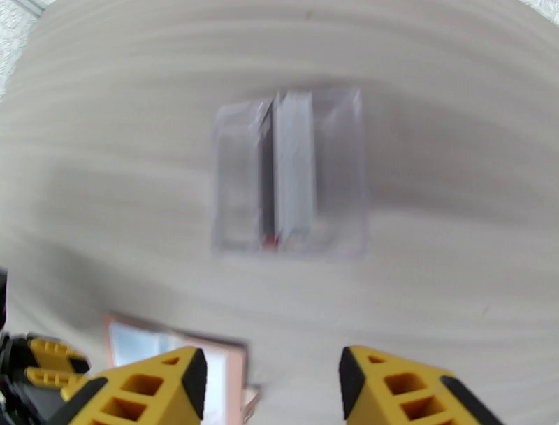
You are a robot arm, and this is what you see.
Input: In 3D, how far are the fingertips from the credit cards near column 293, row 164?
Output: 0.107 metres
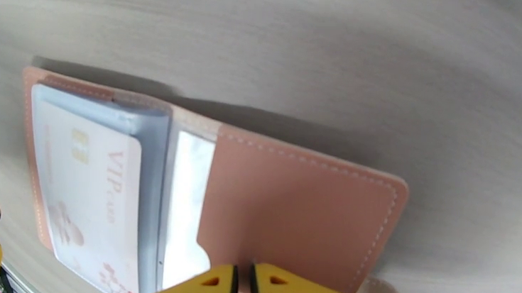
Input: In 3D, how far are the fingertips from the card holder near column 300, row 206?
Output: 0.031 metres
